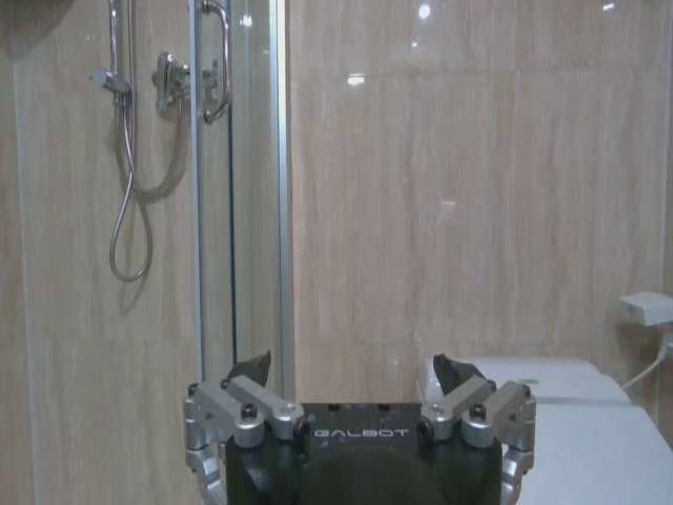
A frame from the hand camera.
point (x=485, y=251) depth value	39.1 inches
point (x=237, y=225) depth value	26.8 inches
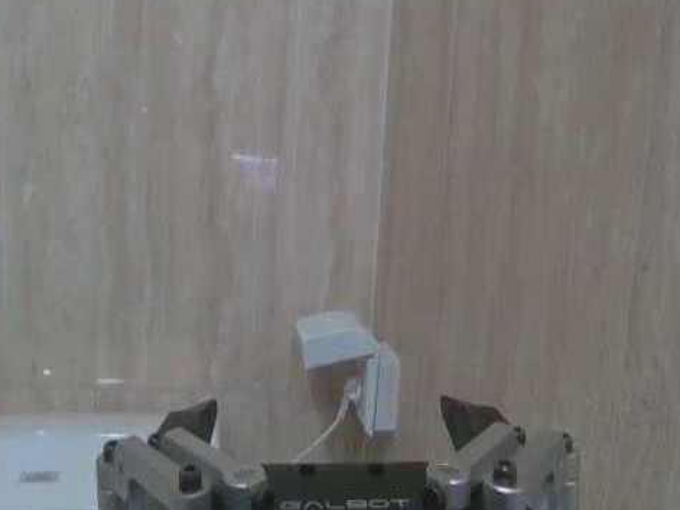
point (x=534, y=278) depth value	18.4 inches
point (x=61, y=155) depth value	28.5 inches
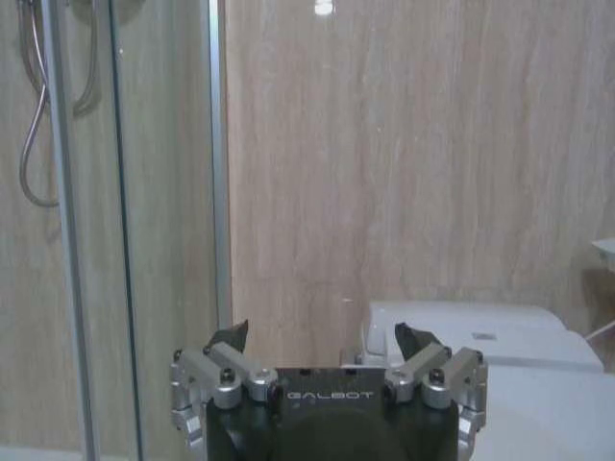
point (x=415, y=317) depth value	27.8 inches
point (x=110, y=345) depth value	36.9 inches
